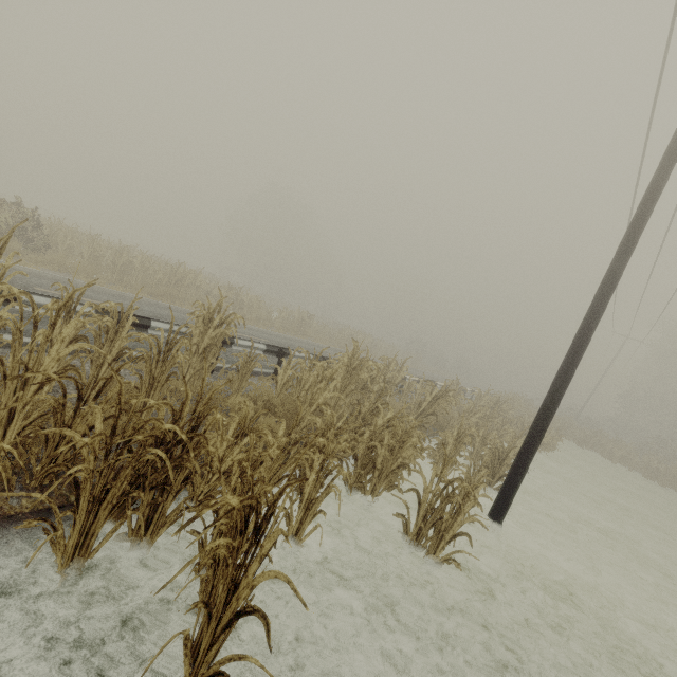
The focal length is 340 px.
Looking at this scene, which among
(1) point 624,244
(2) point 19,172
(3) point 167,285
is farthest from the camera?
(2) point 19,172

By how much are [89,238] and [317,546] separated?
67.3 ft

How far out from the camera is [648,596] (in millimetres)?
7359

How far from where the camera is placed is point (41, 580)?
9.12ft

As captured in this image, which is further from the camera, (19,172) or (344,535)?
(19,172)

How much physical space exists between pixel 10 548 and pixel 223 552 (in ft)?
7.20

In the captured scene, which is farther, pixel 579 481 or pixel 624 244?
pixel 579 481

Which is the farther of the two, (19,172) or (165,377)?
(19,172)

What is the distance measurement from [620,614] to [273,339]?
1326cm

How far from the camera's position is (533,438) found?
6.60 m

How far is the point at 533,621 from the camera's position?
4.89 meters

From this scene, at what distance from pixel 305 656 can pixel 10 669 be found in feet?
7.12

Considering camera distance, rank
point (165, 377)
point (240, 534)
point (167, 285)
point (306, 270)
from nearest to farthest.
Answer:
1. point (240, 534)
2. point (165, 377)
3. point (167, 285)
4. point (306, 270)

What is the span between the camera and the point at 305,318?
1001 inches

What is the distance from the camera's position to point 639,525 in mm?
13070

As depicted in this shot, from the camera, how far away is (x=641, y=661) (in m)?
5.02

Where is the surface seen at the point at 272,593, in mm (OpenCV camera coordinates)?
(-697, 2692, 3566)

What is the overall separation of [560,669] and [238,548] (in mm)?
4864

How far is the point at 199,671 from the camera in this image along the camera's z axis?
2320 mm

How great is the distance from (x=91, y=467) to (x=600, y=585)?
367 inches

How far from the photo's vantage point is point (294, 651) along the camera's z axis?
309cm

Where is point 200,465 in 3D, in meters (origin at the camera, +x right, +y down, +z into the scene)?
(-1.36, 1.26, 3.34)
